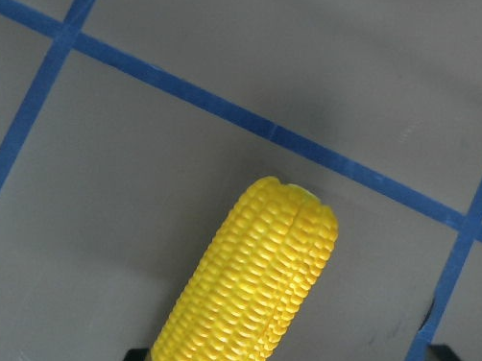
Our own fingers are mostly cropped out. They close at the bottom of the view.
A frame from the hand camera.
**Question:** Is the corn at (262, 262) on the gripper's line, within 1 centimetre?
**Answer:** nope

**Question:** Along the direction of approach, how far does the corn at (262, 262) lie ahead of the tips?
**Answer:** 3.1 centimetres

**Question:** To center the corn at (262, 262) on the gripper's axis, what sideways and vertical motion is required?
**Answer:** 0.7 centimetres left; 2.7 centimetres up

